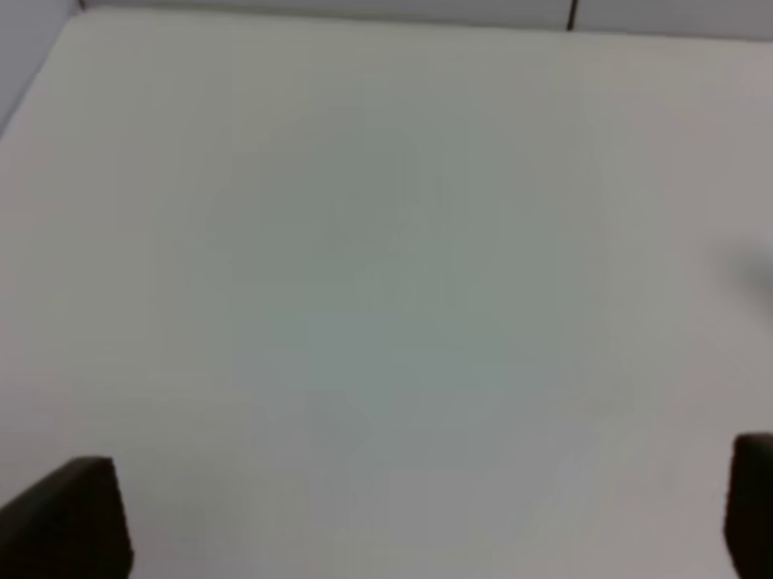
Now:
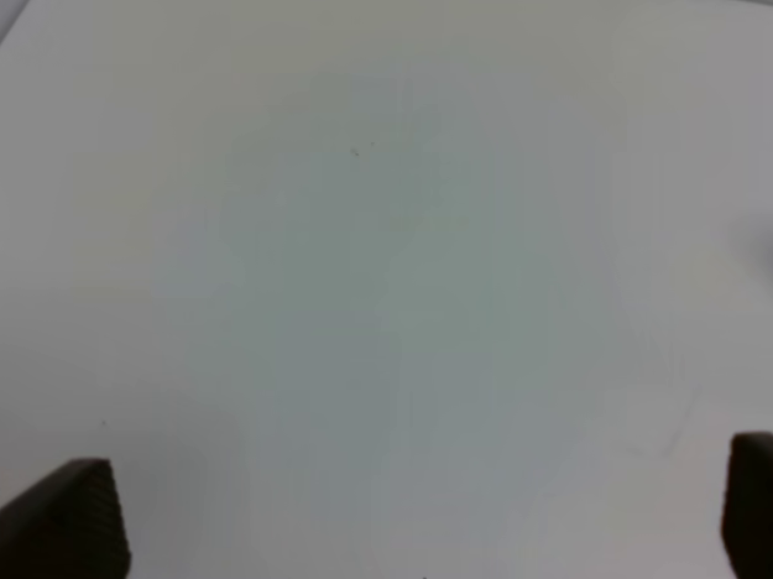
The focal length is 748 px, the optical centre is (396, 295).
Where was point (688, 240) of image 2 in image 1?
[669, 272]
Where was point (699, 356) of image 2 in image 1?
[693, 386]
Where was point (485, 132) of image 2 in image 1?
[461, 192]
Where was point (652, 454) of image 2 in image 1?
[657, 489]
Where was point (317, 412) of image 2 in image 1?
[323, 485]
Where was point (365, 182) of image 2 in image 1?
[350, 253]
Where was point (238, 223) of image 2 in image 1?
[232, 308]
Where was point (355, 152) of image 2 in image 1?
[338, 226]
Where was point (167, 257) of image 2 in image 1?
[167, 350]
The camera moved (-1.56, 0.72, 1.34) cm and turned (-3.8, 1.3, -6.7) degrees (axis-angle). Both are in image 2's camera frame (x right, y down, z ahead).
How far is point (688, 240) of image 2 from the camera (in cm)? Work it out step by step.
Match in image 1: (669, 272)
Lens distortion: small
Corrected for the turn = (669, 272) rotated by (3.8, -1.3, 6.7) degrees = (654, 254)
Parallax in x = 654 - 688 = -34 px
Pixels from centre = 654 - 396 = 258 px
Depth = (focal length · move right - pixels from centre · move ahead) / parallax = (748 · (-1.56) - 258 · 1.34) / (-34) = (-1166.88 - 345.72) / (-34) = -1512.6 / (-34) = 44.5 cm
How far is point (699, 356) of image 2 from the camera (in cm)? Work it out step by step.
Match in image 1: (693, 386)
Lens distortion: small
Corrected for the turn = (693, 386) rotated by (3.8, -1.3, 6.7) degrees = (662, 368)
Parallax in x = 662 - 699 = -37 px
Pixels from centre = 662 - 396 = 266 px
Depth = (focal length · move right - pixels from centre · move ahead) / parallax = (748 · (-1.56) - 266 · 1.34) / (-37) = (-1166.88 - 356.44) / (-37) = -1523.32 / (-37) = 41.2 cm
